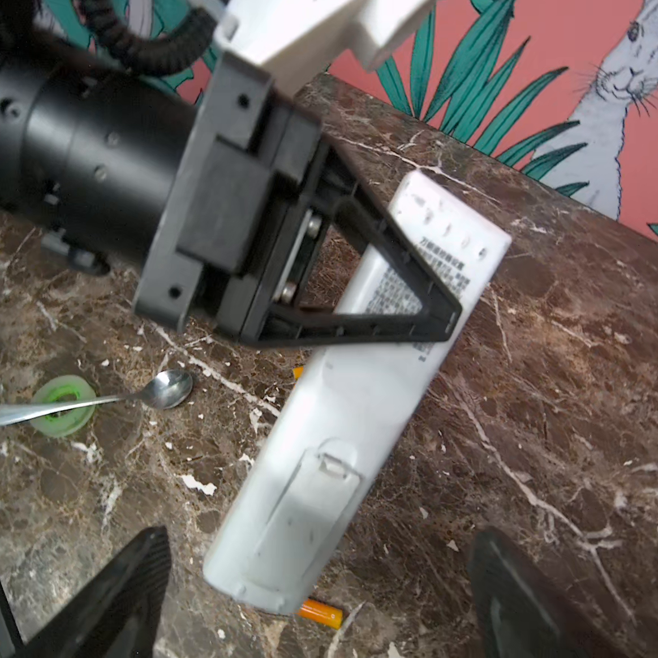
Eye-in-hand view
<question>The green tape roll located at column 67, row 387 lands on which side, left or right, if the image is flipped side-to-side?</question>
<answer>right</answer>
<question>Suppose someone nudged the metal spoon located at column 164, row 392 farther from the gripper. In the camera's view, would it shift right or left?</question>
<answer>left</answer>
